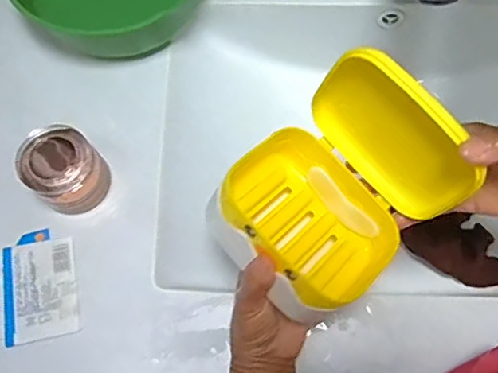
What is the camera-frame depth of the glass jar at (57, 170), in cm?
46.9
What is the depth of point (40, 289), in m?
0.465
